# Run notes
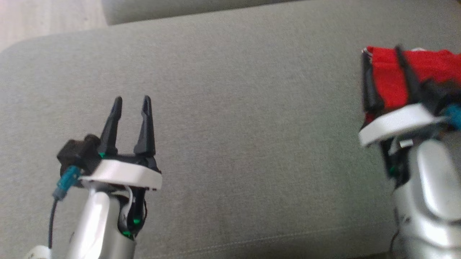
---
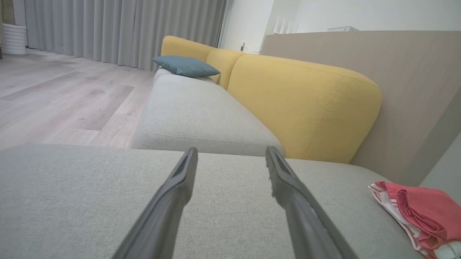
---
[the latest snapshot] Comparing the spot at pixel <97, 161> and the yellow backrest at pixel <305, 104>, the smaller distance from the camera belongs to the spot at pixel <97, 161>.
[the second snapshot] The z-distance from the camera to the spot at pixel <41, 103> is 118 cm.
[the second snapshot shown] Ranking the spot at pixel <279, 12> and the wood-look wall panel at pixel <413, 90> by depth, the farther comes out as the spot at pixel <279, 12>.
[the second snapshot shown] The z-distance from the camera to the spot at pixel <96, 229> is 20 cm.
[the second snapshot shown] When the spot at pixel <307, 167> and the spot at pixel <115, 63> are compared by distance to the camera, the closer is the spot at pixel <307, 167>.
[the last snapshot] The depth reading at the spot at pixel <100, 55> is 295 cm.
